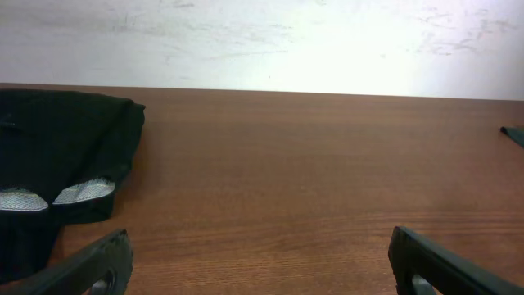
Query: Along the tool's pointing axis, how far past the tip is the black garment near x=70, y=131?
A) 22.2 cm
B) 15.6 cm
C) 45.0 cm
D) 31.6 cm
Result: A) 22.2 cm
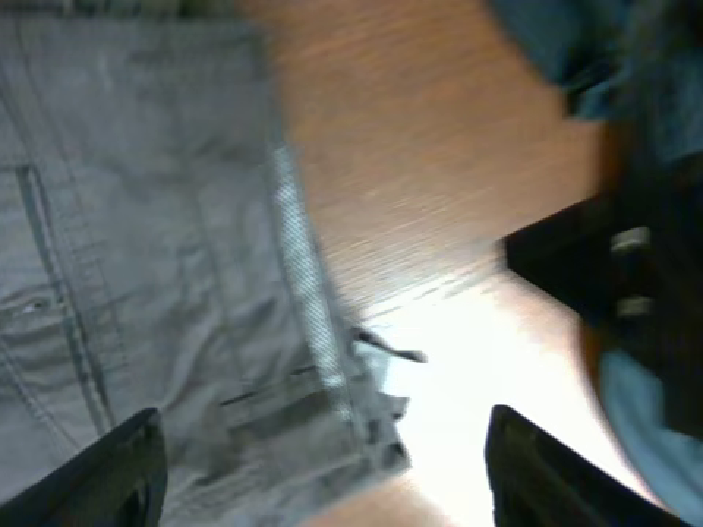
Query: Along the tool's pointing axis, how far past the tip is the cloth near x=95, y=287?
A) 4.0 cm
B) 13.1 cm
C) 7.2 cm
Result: B) 13.1 cm
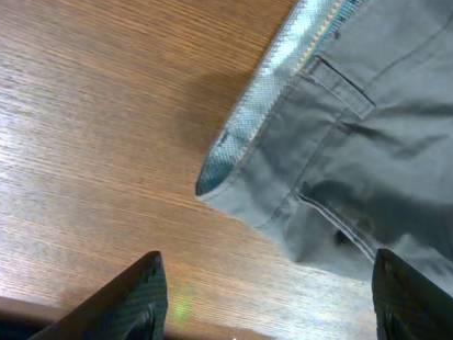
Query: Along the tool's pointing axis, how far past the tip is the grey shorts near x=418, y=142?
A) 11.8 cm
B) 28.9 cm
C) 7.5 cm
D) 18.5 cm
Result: A) 11.8 cm
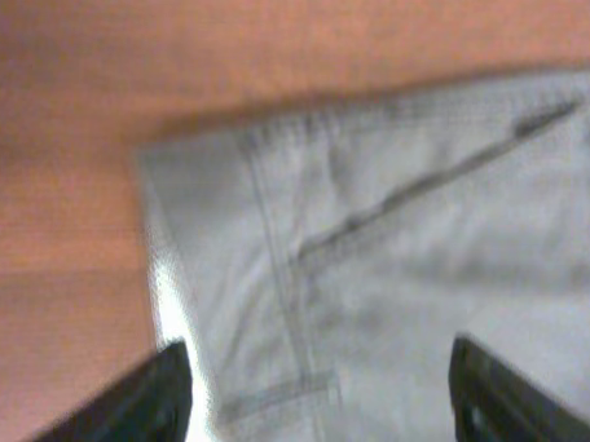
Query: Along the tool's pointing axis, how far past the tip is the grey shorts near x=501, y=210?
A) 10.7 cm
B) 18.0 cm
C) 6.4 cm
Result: A) 10.7 cm
